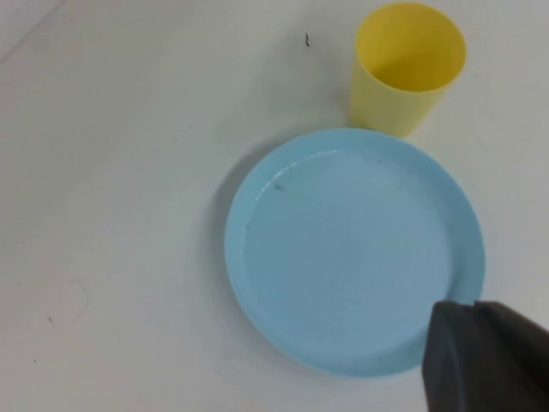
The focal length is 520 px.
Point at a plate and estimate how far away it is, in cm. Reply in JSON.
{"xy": [352, 250], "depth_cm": 40.2}
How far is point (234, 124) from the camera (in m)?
0.455
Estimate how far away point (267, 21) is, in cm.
50.5
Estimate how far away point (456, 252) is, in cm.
40.3
